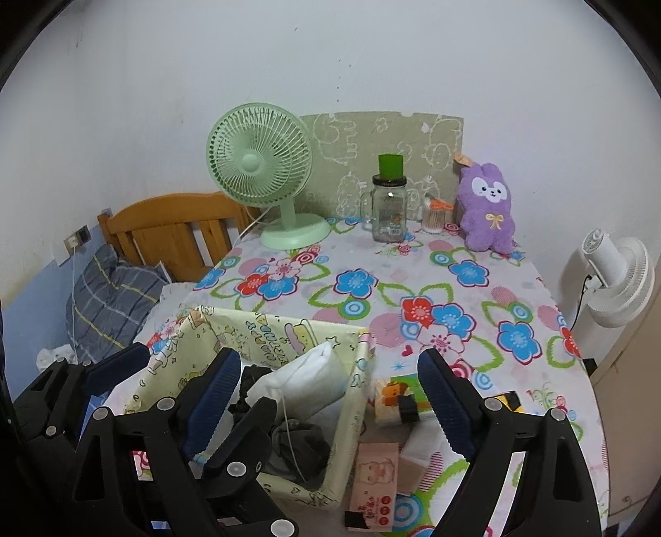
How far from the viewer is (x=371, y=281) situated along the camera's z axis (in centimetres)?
44.1

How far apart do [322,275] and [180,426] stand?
0.413m

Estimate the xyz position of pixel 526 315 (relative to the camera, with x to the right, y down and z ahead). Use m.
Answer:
(0.328, 0.054, 0.326)

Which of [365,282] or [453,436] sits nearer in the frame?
[453,436]

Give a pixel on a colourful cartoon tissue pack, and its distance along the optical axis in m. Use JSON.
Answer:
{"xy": [397, 401], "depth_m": 0.228}

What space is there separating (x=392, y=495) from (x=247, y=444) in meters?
0.174

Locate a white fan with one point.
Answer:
(612, 281)

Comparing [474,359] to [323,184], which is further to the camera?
[323,184]

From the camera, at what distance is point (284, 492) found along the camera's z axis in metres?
0.115

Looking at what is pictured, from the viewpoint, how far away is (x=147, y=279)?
0.820m

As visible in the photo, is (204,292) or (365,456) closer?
(365,456)

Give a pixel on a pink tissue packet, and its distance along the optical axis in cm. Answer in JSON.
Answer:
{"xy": [374, 479], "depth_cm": 17.9}

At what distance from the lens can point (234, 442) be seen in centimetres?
7.5

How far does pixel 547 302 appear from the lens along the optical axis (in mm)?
339

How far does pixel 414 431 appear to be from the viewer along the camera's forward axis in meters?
0.215

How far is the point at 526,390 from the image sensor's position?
0.227m

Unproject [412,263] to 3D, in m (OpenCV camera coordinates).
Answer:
(0.163, -0.039, 0.477)

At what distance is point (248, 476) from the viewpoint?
0.061 m

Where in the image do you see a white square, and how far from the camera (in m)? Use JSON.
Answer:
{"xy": [426, 450], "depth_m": 0.194}

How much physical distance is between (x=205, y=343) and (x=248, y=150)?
33.4 centimetres

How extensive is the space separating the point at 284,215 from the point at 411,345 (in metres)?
0.422
